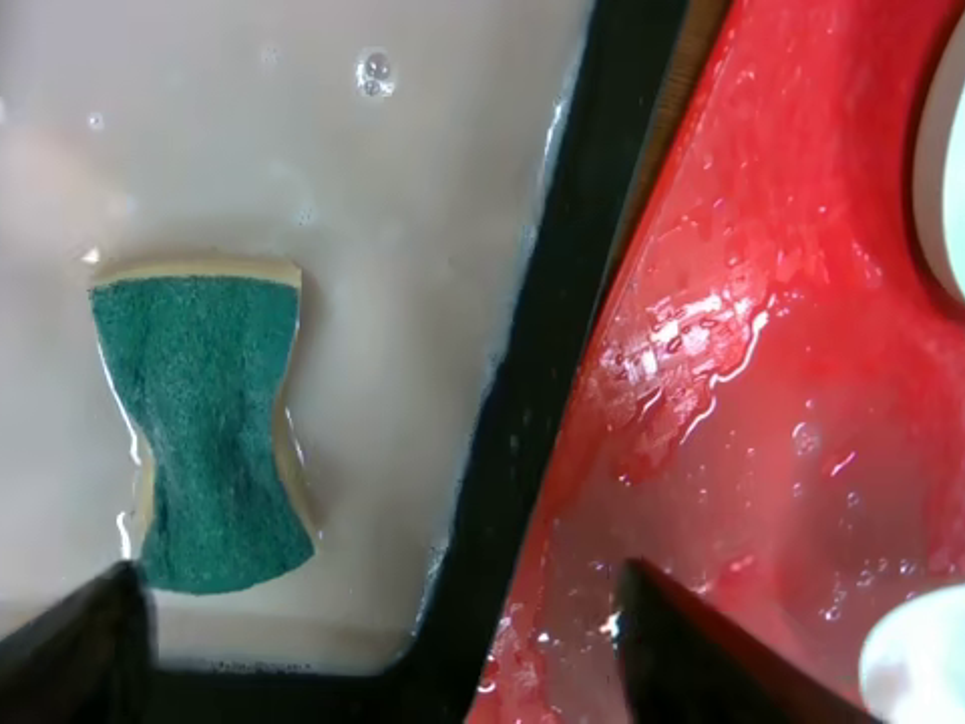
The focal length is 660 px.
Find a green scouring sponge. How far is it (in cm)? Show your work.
Location: (208, 431)
Endpoints: (194, 261), (211, 594)
Size in the image = sqrt((211 - 194)**2 + (594 - 261)**2) = 333 px
True size ~ 9.4 cm
Depth = focal length * true size / size in the image = 660 * 9.4 / 333 = 18.6 cm
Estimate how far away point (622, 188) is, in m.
0.181
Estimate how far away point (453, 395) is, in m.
0.217
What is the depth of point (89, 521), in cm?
19.6
